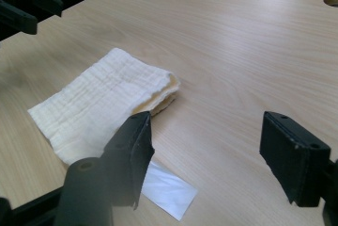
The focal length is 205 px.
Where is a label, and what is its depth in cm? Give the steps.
Position in the image: (166, 188)
Edge pixels: (156, 204), (176, 176)
Size in pixels = √((176 - 156)² + (204 - 176)²) = 34 px
True size ≈ 2.8 cm
Depth = focal length · true size / size in pixels = 205 · 2.8 / 34 = 16.9 cm
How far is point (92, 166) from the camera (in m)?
0.07
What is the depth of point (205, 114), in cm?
22.5
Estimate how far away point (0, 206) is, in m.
0.05
